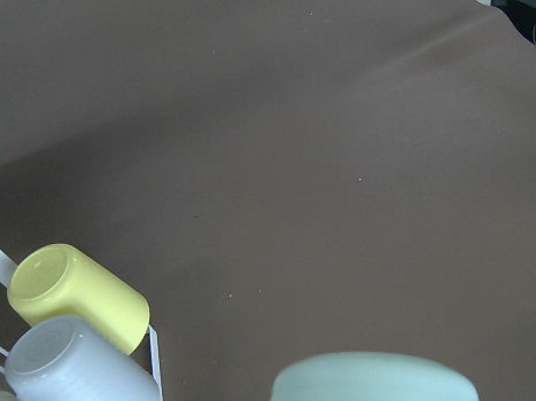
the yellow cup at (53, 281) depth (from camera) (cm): 36.1
